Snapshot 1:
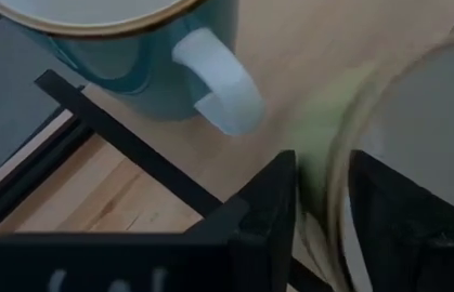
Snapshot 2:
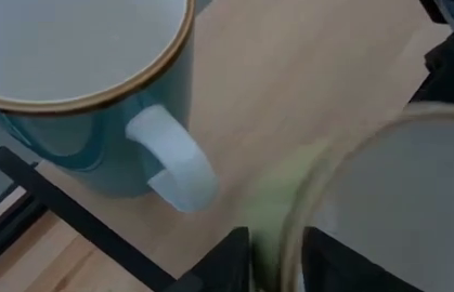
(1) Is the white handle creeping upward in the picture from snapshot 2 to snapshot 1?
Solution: yes
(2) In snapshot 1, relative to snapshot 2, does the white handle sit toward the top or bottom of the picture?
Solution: top
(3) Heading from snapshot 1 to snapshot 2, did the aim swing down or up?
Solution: up
